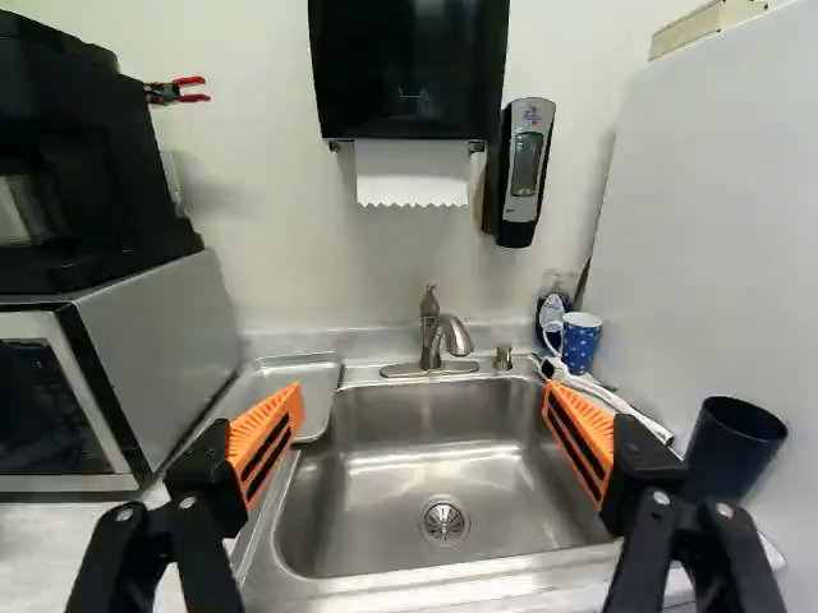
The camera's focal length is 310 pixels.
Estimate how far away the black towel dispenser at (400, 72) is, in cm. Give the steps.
Actual span ≈ 28.8 cm
Edge pixels: (313, 72), (504, 72)
Span in pixels = 504 − 313 = 191 px
Depth = focal length × actual span ÷ span in pixels = 310 × 28.8 ÷ 191 = 46.7 cm
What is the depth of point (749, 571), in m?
0.080
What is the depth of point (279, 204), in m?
0.698
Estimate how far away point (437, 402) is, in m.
0.771
